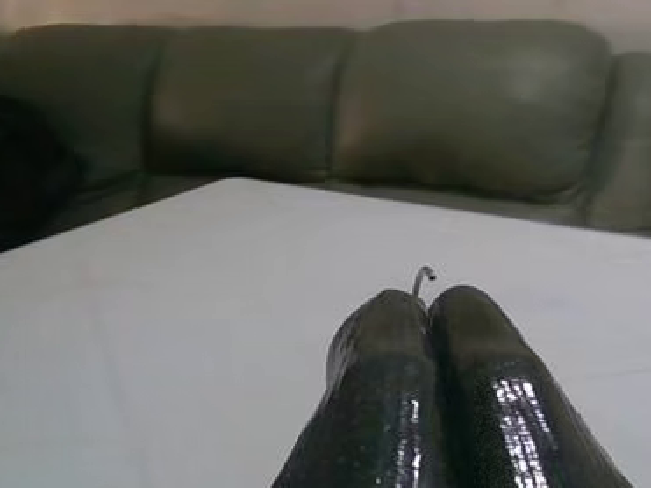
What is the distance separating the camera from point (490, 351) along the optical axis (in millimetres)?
73

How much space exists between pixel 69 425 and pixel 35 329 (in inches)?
5.11

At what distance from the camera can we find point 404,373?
0.227 ft

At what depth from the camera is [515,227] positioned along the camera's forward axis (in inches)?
32.95

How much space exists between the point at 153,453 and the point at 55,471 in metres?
0.043

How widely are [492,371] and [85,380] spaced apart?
372 millimetres

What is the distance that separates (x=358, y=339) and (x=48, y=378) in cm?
36.8

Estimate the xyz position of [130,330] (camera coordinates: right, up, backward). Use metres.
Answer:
(-0.126, -0.056, -0.470)

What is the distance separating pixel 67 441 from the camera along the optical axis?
1.131 ft

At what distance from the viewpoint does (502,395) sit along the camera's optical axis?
67 mm

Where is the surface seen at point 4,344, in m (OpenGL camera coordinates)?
(-0.198, -0.062, -0.448)

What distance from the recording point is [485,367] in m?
0.071

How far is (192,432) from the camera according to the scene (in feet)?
1.154

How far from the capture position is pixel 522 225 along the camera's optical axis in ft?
2.767

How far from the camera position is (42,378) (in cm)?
40.6

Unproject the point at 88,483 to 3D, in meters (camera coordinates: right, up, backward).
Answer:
(-0.103, -0.104, -0.312)
